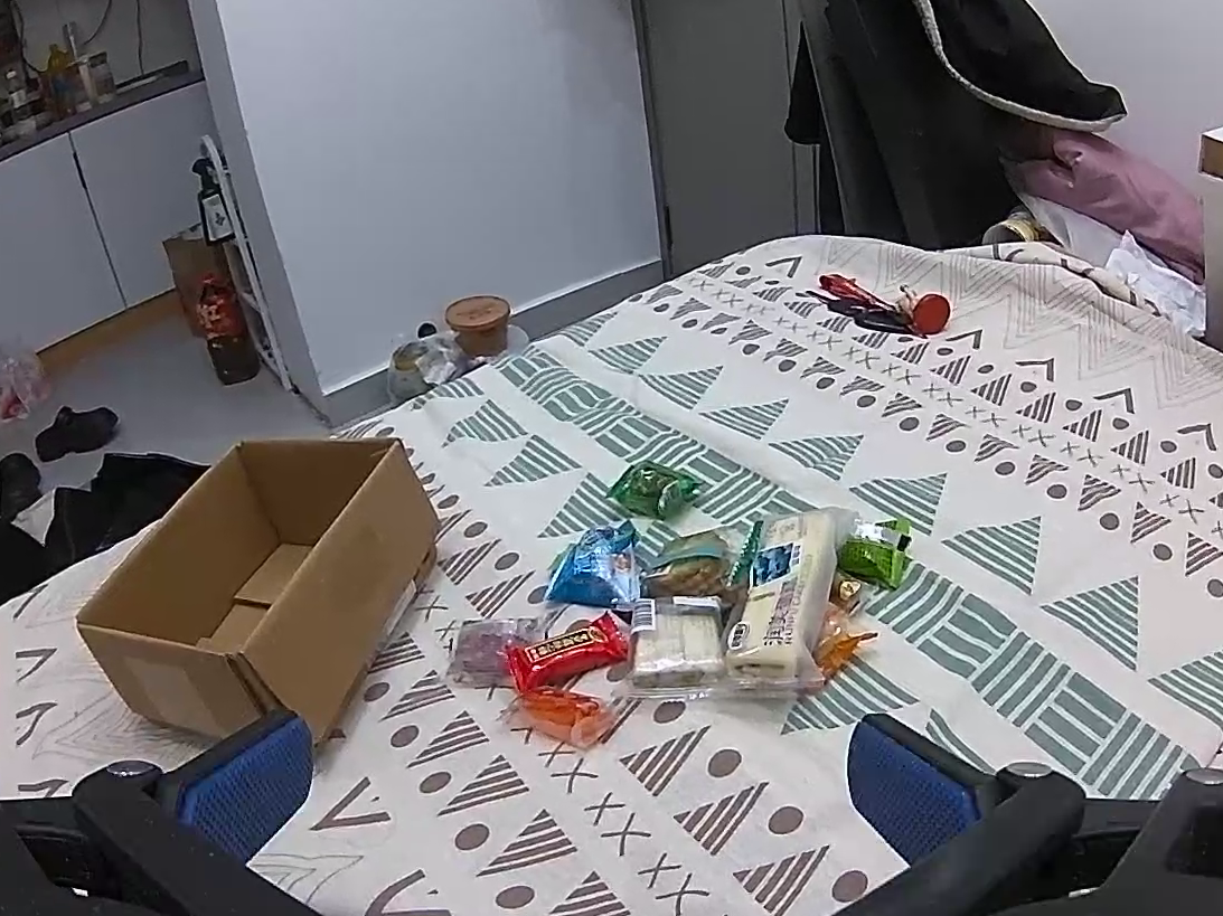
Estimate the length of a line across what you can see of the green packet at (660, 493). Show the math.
Real span: about 5.6 cm
Endpoints: (616, 482), (692, 502)
Span in pixels = sqrt((692 - 616)^2 + (502 - 482)^2) = 79 px
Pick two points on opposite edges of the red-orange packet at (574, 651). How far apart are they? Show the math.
Real span: about 7.1 cm
Endpoints: (511, 673), (625, 634)
Span in pixels = sqrt((625 - 511)^2 + (673 - 634)^2) = 120 px
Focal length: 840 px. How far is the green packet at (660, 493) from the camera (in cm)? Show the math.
Distance from the camera = focal length * real span / span in pixels = 840 * 5.6 / 79 = 59.5 cm
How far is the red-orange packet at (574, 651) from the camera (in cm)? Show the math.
Distance from the camera = focal length * real span / span in pixels = 840 * 7.1 / 120 = 49.7 cm
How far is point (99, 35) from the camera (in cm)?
230.3
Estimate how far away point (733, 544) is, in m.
0.51
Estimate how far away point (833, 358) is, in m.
0.73
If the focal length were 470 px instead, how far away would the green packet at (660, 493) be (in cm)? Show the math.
Distance from the camera = focal length * real span / span in pixels = 470 * 5.6 / 79 = 33.3 cm
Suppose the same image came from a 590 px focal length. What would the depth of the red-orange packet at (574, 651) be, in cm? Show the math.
Distance from the camera = focal length * real span / span in pixels = 590 * 7.1 / 120 = 34.9 cm
